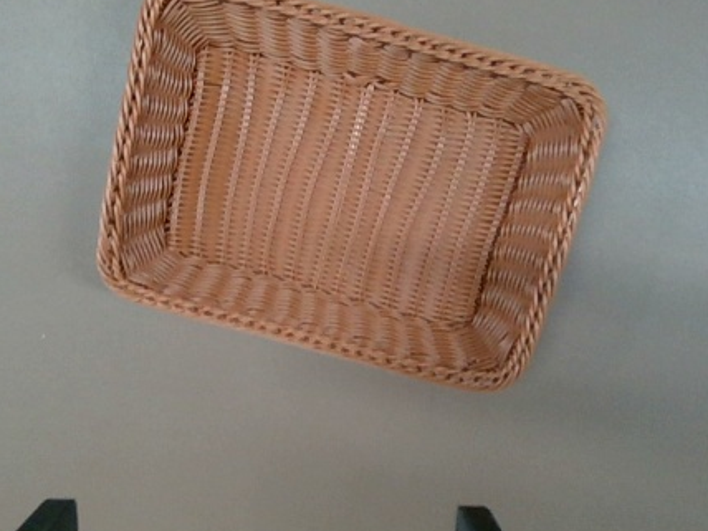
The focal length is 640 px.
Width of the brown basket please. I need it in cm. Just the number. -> 34.2
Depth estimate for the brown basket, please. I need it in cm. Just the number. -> 53.1
